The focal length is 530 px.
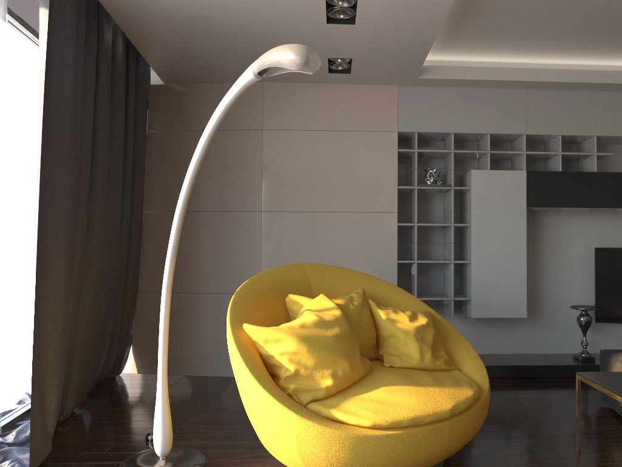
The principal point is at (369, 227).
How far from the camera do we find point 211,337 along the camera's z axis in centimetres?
453

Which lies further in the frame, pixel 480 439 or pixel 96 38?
pixel 96 38

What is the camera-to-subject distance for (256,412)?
225 cm

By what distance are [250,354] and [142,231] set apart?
252cm

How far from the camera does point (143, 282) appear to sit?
15.1 ft

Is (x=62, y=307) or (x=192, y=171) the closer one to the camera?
(x=192, y=171)

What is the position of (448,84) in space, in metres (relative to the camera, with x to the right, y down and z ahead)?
(0.68, -1.23, 4.60)

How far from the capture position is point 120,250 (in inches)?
160

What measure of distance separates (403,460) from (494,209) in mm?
2794

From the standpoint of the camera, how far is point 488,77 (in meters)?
4.46

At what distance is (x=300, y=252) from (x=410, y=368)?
6.28 ft

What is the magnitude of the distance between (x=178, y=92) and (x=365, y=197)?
6.10 ft

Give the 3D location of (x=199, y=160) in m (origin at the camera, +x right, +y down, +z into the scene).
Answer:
(-0.75, -0.30, 2.36)

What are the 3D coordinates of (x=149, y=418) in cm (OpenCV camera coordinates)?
(-141, 121, 342)

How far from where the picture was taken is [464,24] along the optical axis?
12.5ft

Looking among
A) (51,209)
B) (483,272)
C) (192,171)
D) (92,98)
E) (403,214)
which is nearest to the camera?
(192,171)

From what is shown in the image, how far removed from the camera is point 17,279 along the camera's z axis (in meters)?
3.35

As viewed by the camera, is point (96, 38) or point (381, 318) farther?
point (96, 38)

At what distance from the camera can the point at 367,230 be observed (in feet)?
15.0

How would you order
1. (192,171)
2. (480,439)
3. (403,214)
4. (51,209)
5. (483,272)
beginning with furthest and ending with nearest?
(403,214) → (483,272) → (480,439) → (51,209) → (192,171)

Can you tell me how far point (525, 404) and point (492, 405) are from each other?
0.81ft

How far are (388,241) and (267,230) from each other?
3.38 feet

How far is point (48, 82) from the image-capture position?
9.31ft
